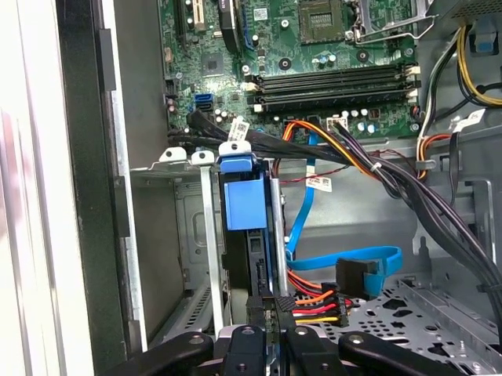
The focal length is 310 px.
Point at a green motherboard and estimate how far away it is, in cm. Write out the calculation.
Position in the image: (290, 63)
Endpoints: (165, 69), (409, 69)
Apparent size = 409 - 165 = 244 px
Actual size ≈ 23.2 cm
Depth = focal length × actual size / apparent size = 310 × 23.2 / 244 = 29.5 cm
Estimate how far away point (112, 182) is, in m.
0.16
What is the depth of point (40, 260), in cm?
34.4
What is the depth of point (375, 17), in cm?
29.7
